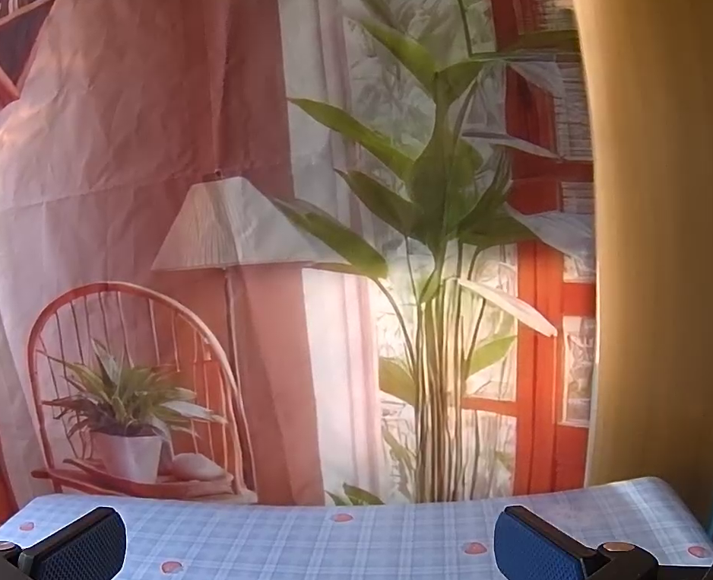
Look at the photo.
(1) Depth-wise, pixel x=698, y=385 or pixel x=445, y=544: which comes first?
Solution: Pixel x=445, y=544.
(2) Depth-wise, pixel x=11, y=508 or pixel x=209, y=27: which comes first?
Solution: Pixel x=209, y=27.
(3) depth from camera for pixel x=42, y=261
Report lengths in m.
Solution: ~0.827 m.
(4) Judging from the image, how far is pixel x=209, y=27 from pixel x=180, y=263? Report lengths in m.
Solution: ~0.341 m.
(5) What's the as-the-crow-flies distance from pixel x=184, y=261 to pixel x=445, y=544? Report lengths in m.
Solution: ~0.514 m.
(6) What's the camera depth reading for pixel x=184, y=261? Report lengths in m.
Solution: ~0.781 m.
(7) From this vantage point, how far off is pixel x=180, y=263? Report lengths in m.
Solution: ~0.783 m.
